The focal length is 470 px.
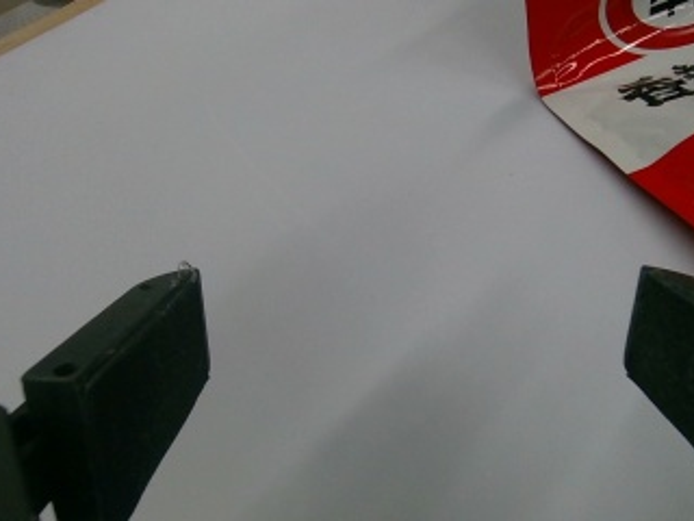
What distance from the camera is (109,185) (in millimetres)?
232

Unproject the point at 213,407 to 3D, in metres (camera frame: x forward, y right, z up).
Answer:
(0.157, -0.044, -0.048)

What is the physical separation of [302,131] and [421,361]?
0.424 feet

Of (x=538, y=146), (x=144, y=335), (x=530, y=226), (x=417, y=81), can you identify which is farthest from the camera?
(x=417, y=81)

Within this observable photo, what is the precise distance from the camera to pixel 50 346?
0.18m

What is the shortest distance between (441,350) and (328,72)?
167mm

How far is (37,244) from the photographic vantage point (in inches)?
8.59

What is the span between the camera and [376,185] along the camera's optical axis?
0.20m

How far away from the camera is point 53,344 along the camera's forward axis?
18.5cm

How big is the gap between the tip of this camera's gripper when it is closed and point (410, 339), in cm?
4.8

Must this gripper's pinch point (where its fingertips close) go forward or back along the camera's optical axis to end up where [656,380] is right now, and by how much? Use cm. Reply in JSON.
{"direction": "back", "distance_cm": 2.8}

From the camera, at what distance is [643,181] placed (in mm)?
164

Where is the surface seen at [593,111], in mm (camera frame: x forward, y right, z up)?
(193, 104, 63)

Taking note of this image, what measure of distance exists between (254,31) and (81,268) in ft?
0.57

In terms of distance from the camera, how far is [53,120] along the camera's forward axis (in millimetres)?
274

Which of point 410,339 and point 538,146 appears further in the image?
point 538,146

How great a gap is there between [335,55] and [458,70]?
7.0 cm

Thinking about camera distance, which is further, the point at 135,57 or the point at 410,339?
the point at 135,57

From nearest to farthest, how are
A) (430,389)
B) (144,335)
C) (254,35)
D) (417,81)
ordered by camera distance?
(144,335) → (430,389) → (417,81) → (254,35)

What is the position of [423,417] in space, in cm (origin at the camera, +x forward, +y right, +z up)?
(14.1, 2.3, -4.7)

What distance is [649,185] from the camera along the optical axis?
0.531 feet

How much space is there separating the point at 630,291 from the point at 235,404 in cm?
13.4

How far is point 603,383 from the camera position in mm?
136

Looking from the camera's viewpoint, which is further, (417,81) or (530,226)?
(417,81)

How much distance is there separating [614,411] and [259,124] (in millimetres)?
194

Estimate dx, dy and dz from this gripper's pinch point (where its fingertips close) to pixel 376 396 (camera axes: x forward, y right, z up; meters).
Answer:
(0.035, -0.005, -0.035)

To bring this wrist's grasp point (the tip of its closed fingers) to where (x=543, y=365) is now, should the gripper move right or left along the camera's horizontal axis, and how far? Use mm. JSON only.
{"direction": "right", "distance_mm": 46}
